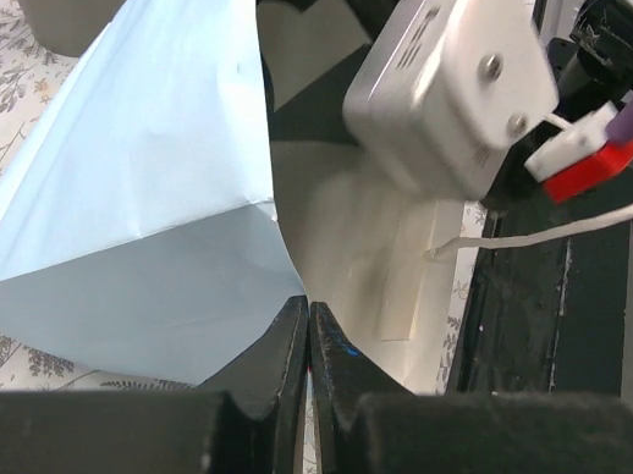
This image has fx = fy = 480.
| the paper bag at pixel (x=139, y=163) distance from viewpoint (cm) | 15.1 |
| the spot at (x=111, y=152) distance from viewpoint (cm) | 16.2 |
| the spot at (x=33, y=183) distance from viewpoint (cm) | 19.5 |
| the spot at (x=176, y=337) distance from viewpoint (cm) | 20.2 |
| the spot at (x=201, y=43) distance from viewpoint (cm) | 15.0 |
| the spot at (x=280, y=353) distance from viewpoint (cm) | 9.7 |
